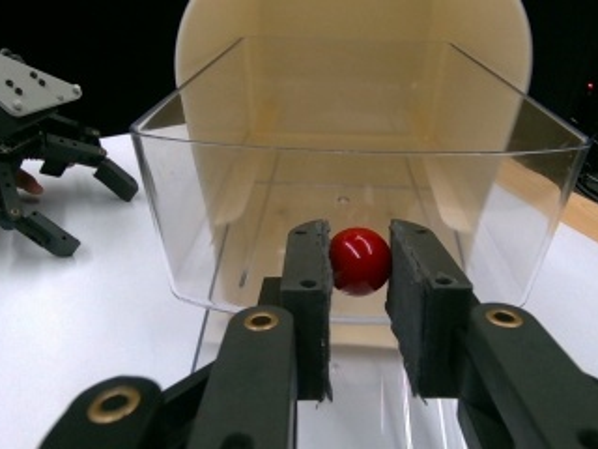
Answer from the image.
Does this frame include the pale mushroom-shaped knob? no
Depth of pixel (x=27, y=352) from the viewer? 26.2 centimeters
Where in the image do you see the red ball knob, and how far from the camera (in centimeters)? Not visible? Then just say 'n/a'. (x=359, y=260), 10.2 centimeters
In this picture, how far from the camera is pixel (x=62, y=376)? 24.8 centimeters
